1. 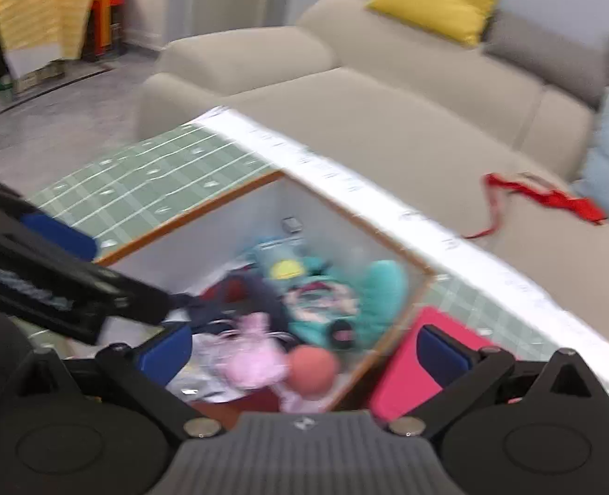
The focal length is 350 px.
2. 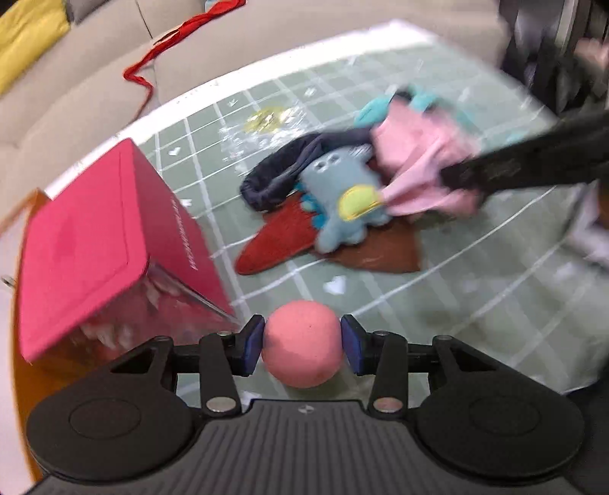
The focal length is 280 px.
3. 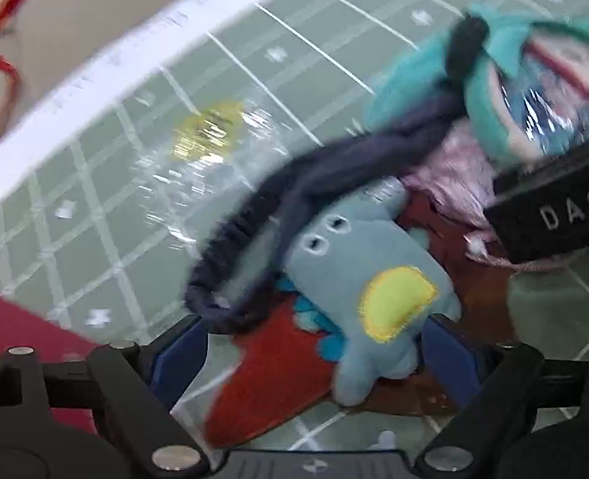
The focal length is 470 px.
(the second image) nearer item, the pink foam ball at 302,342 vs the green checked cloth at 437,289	The pink foam ball.
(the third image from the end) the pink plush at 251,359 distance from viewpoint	29.4 centimeters.
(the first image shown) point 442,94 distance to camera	103.7 centimeters.
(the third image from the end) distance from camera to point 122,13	218.2 centimeters.
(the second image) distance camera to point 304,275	21.4 centimeters.
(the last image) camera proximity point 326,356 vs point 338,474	Point 338,474.
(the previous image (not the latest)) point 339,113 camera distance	29.4 centimeters.
